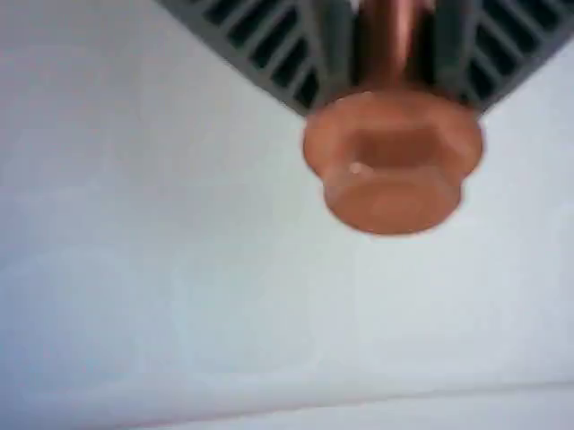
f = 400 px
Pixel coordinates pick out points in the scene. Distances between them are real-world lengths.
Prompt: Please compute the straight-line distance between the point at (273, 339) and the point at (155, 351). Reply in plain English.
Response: As the crow flies, the point at (273, 339) to the point at (155, 351) is 8.6 centimeters.

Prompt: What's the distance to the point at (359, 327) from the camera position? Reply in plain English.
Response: The camera is separated from the point at (359, 327) by 30.6 centimeters.

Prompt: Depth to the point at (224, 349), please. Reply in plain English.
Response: Looking through the camera, the point at (224, 349) is about 29.8 centimeters away.

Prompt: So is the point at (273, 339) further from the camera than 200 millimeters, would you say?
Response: Yes.

